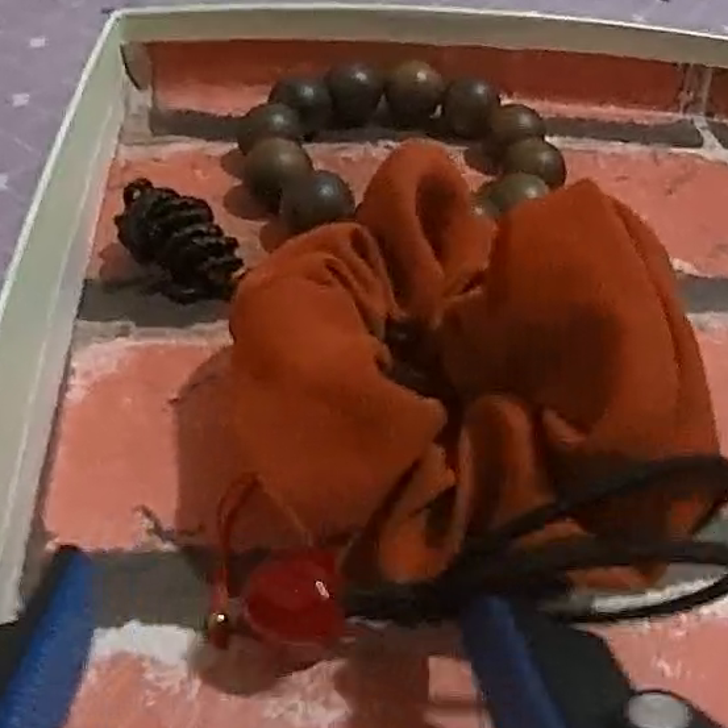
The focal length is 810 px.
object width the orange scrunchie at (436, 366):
8 cm
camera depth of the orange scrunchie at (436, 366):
13 cm
